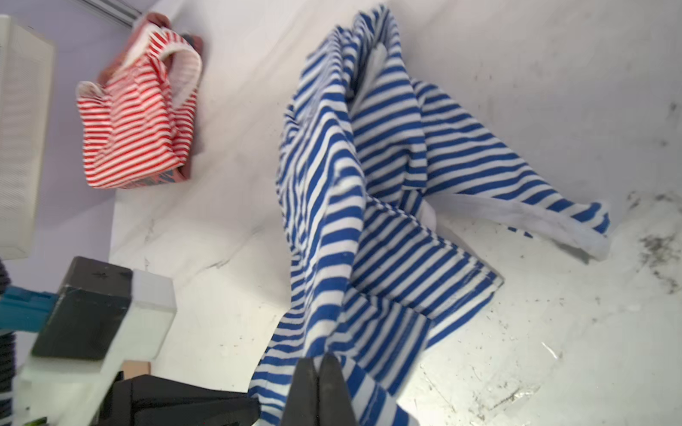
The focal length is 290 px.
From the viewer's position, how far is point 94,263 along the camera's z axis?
12.5cm

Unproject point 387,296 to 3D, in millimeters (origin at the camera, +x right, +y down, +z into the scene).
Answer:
(31, 53, 203)

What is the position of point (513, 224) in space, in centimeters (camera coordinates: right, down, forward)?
(10.4, 0.6, 18.7)

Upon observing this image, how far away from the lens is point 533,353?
0.618ft

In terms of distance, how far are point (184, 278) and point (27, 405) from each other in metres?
0.29

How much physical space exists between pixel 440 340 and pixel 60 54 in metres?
0.78

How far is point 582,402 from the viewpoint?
0.578 feet

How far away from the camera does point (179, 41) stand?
0.38m

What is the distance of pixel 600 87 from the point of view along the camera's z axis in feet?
0.59

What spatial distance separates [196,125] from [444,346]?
0.41m

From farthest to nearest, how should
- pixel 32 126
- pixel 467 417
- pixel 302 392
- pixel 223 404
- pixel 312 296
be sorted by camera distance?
pixel 32 126 > pixel 467 417 > pixel 223 404 > pixel 312 296 > pixel 302 392

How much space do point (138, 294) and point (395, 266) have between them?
0.15 meters

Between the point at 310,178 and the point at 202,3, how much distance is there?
0.45 m

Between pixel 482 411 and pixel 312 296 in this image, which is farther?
pixel 482 411

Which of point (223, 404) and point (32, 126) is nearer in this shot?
point (223, 404)

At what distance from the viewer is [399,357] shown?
0.602ft

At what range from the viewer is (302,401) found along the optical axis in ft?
0.24

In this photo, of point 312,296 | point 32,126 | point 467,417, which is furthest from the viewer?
point 32,126

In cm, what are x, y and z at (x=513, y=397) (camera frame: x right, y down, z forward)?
(10.6, 10.6, 19.2)

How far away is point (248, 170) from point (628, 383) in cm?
34.0

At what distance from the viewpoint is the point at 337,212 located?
0.12 metres

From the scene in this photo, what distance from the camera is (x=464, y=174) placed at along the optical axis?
200mm
